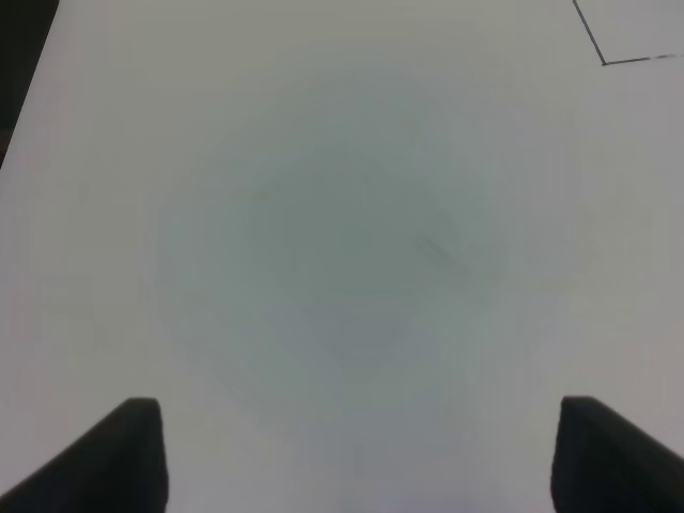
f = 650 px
Question: How far away from the viewer does the spot at (91, 252) sit in inches? Roughly is fine. Reply in plain English.
Answer: The camera is separated from the spot at (91, 252) by 17 inches.

Question: i need the depth for the spot at (639, 201)
Measure in inches. Roughly is fine. Reply in plain English.
Answer: From where the picture was taken, the spot at (639, 201) is about 17 inches away.

Question: Range to the spot at (33, 183) in inches? Roughly is fine. Reply in plain English.
Answer: The spot at (33, 183) sits 19 inches from the camera.

Question: Work out how far the spot at (353, 371) is from the camera's viewpoint. Measure in inches. Roughly is fine. Reply in plain English.
Answer: The range from the camera to the spot at (353, 371) is 15 inches.

Question: Can you tell how far the spot at (347, 220) is from the camera in inches? Roughly is fine. Reply in plain English.
Answer: Seen from the camera, the spot at (347, 220) lies at a depth of 17 inches.

Question: Please report the distance between the lens and the spot at (393, 154). Measure in inches. Roughly is fine. Reply in plain English.
Answer: From the viewpoint of this photo, the spot at (393, 154) is 19 inches away.

Question: Measure the spot at (347, 220) to the spot at (91, 252), straight line. Measure in inches. Roughly is fine. Reply in plain English.
Answer: Straight-line distance, the spot at (347, 220) to the spot at (91, 252): 7 inches.

